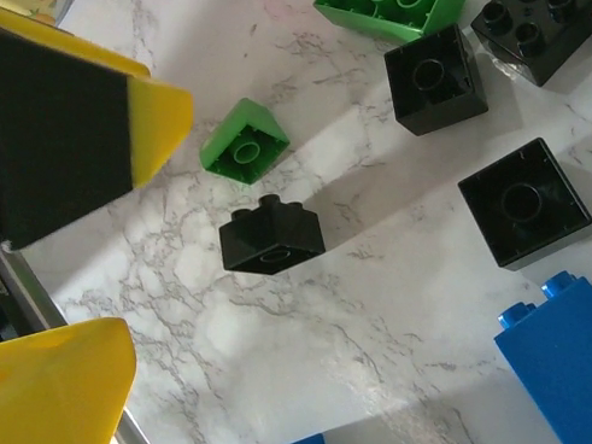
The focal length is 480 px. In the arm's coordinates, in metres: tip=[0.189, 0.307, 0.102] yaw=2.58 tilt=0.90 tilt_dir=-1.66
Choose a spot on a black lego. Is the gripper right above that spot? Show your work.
Black lego: at (525, 202)
Where the gripper would land: (494, 341)
Gap right in the image: about 0.020 m
Gap up in the image: about 0.043 m
Image right, in the arm's axes = (cos(yaw), sin(yaw)) = (cos(2.58), sin(2.58)) = (-0.846, 0.533)
Image up, in the arm's axes = (-sin(yaw), cos(yaw)) = (-0.533, -0.846)
Move = gap right * image right + gap up * image up = 0.020 * (-0.846, 0.533) + 0.043 * (-0.533, -0.846) = (-0.040, -0.026) m
New position = tip + move = (0.189, 0.307) + (-0.040, -0.026) = (0.149, 0.281) m
Distance to move = sqrt((-0.040)^2 + (-0.026)^2) = 0.048 m
Lined up (within 0.02 m)? 0.048 >= 0.02, so no
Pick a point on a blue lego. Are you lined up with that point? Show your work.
Blue lego: at (563, 352)
Where the gripper would land: (494, 341)
Gap right in the image: about 0.027 m
Gap up in the image: about -0.002 m
Image right, in the arm's axes = (cos(yaw), sin(yaw)) = (cos(2.58), sin(2.58)) = (-0.846, 0.533)
Image up, in the arm's axes = (-sin(yaw), cos(yaw)) = (-0.533, -0.846)
Move = gap right * image right + gap up * image up = 0.027 * (-0.846, 0.533) + (-0.002) * (-0.533, -0.846) = (-0.022, 0.016) m
New position = tip + move = (0.189, 0.307) + (-0.022, 0.016) = (0.167, 0.323) m
Distance to move = sqrt((-0.022)^2 + 0.016^2) = 0.027 m
Lined up (within 0.02 m)? 0.027 >= 0.02, so no
